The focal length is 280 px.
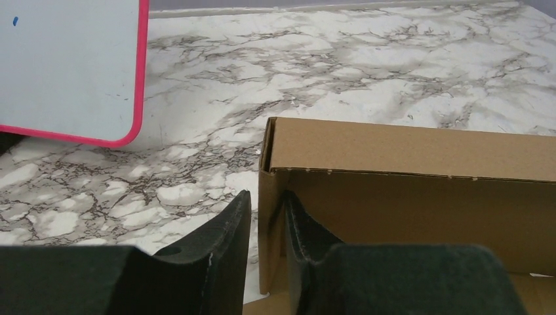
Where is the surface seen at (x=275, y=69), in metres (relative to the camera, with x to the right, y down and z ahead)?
(-0.007, -0.119, 0.373)

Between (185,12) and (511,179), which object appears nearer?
(511,179)

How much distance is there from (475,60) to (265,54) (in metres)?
0.320

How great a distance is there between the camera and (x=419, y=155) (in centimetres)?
11.4

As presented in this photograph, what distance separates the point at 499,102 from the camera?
36.2 cm

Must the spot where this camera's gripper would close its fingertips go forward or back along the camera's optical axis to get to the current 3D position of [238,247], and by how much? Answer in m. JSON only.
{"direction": "back", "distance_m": 0.050}

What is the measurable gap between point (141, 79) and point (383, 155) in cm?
20.0

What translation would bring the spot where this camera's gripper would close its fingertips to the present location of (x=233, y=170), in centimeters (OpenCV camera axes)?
(-3.6, -1.0, 11.5)

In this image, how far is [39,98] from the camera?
23.3 centimetres

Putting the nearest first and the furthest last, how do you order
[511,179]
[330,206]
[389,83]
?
[511,179]
[330,206]
[389,83]

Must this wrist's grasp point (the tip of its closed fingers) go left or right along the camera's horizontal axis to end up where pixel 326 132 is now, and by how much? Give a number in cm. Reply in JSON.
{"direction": "right", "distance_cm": 2.7}

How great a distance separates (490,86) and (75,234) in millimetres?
500

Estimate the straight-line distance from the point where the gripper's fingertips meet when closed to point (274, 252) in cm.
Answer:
3.6

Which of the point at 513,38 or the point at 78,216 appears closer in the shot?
the point at 78,216

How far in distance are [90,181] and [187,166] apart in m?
0.082

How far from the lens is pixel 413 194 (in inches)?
5.73

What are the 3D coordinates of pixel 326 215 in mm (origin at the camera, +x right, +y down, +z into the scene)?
(26, 31, 161)

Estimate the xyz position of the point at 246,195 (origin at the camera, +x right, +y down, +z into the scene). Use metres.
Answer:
(-0.016, 0.017, 0.135)

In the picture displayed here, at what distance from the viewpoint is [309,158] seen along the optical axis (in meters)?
0.109

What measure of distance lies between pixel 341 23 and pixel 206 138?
0.331m

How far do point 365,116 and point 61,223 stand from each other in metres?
0.305

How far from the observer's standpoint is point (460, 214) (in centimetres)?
15.5

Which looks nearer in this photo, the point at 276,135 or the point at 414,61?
the point at 276,135

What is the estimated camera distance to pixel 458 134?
0.412 ft

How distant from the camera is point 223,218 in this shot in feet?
0.336

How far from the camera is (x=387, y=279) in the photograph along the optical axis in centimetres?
3.2

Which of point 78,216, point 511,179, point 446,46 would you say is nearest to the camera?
point 511,179
